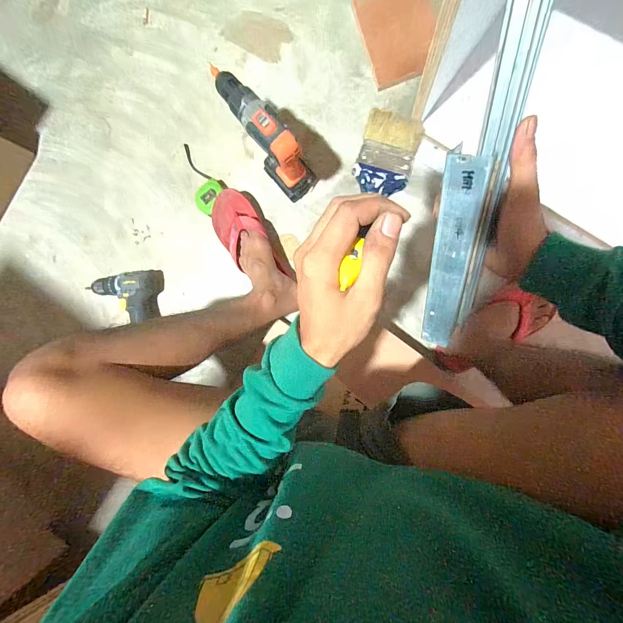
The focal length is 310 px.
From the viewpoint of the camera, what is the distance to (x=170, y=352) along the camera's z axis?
463 mm

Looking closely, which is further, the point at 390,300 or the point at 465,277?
the point at 390,300

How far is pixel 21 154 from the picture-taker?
83.4cm

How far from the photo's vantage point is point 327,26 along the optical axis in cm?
68.3

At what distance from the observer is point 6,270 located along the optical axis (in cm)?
82.8

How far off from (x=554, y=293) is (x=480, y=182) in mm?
134

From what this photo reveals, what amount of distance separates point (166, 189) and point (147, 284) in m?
0.240

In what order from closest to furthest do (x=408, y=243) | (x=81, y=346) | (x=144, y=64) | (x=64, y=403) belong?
(x=64, y=403) → (x=81, y=346) → (x=408, y=243) → (x=144, y=64)

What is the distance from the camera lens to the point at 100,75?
0.771m

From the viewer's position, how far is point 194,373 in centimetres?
72.9

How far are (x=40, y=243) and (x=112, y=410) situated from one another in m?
0.680

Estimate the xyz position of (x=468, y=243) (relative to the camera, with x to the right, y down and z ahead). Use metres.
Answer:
(0.173, -0.075, 0.342)

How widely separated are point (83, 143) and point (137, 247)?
1.011ft

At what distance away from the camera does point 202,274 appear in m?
0.759

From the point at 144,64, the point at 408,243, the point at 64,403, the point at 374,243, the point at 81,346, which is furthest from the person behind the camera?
the point at 144,64

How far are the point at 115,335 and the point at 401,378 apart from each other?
49.8cm

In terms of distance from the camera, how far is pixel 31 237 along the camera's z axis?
0.821 m

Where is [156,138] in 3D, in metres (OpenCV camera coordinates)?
(-0.379, -0.424, 0.762)

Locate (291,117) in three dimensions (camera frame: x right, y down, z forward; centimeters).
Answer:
(-4.5, -44.5, 71.3)

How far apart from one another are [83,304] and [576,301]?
95.7cm

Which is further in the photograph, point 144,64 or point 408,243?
point 144,64

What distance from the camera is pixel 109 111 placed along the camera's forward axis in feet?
2.542

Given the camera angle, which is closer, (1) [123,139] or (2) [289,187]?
(2) [289,187]
